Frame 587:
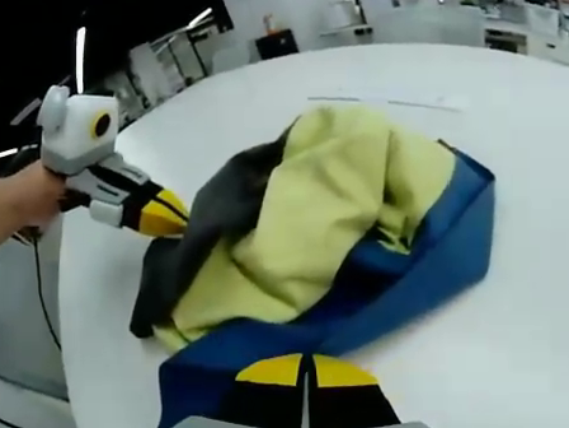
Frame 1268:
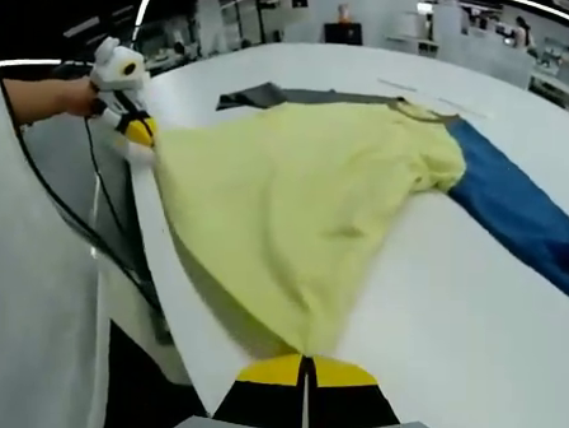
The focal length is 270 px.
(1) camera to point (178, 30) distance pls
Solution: approximately 4345 millimeters
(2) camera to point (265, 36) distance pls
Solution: approximately 4684 millimeters
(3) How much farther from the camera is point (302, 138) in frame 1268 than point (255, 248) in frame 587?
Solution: 151 millimeters
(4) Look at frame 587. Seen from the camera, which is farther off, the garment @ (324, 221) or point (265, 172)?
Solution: point (265, 172)
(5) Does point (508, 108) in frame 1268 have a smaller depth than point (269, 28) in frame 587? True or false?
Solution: true
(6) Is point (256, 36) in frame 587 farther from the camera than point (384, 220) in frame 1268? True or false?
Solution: true
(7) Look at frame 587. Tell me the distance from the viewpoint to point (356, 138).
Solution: approximately 174 millimeters
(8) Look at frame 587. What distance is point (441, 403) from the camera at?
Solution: approximately 92 millimeters
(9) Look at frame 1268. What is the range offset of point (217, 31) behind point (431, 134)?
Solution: approximately 4287 millimeters
